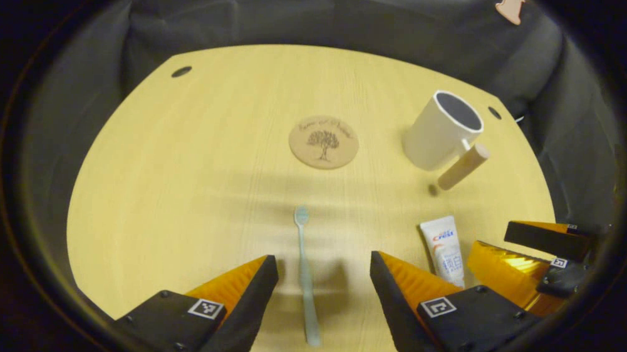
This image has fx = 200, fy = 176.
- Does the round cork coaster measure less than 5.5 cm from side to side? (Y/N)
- N
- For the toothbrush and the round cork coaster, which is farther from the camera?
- the round cork coaster
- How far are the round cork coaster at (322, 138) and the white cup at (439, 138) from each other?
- 15.6 cm
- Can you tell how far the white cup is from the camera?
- 21.7 cm
